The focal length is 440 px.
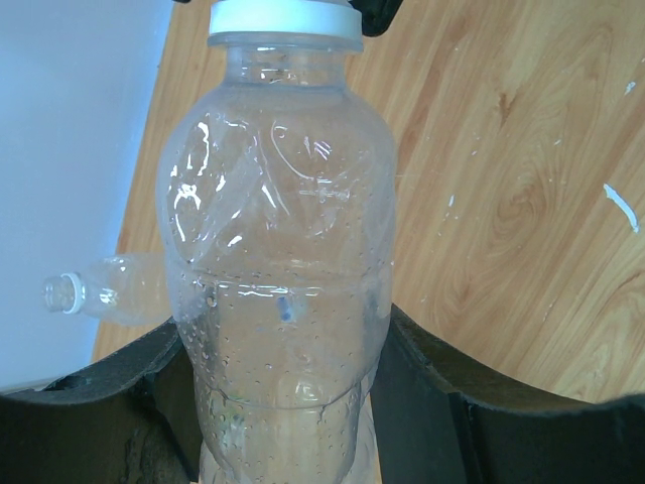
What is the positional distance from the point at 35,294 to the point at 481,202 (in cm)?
65.9

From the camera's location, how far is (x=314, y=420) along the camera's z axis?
0.09 metres

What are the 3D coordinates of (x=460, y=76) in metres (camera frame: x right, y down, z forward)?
(0.103, -0.125, 0.335)

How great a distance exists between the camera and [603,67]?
10.91 inches

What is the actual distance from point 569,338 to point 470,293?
6.9cm

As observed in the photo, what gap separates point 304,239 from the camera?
7.6cm

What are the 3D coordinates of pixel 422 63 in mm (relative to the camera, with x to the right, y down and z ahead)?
(80, -144, 355)

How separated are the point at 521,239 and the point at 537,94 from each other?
9.8cm

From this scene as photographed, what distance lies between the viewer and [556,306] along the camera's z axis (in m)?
0.29

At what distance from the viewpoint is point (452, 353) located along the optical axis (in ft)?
0.31

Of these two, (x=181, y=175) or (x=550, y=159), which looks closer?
(x=181, y=175)

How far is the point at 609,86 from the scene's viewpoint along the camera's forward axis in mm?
275

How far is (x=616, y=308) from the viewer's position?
26.9 cm

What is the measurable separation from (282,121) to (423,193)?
0.29m

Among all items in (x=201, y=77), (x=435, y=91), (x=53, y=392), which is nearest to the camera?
(x=53, y=392)

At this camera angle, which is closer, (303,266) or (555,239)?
(303,266)

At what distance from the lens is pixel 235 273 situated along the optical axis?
76 millimetres

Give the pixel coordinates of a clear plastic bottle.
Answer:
[281, 232]
